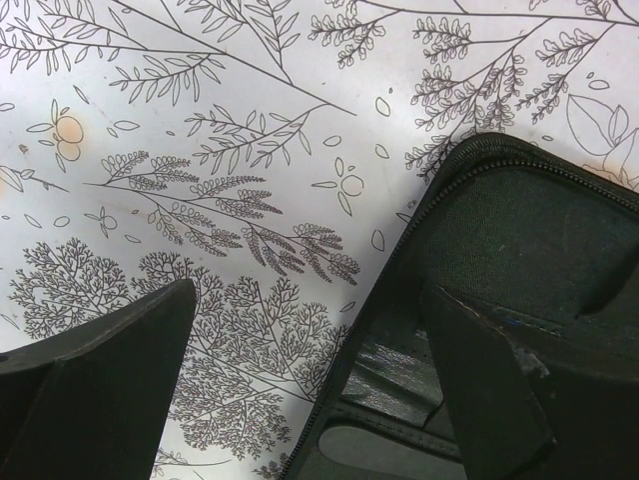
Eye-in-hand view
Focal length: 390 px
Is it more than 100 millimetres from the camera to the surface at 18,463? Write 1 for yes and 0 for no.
0
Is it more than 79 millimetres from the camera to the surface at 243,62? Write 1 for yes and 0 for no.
1
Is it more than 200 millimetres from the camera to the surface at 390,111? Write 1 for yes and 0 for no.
0
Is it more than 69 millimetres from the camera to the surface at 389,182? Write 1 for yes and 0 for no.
1
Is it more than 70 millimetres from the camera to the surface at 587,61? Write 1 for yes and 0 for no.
1
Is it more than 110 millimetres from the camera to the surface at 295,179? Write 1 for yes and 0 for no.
1
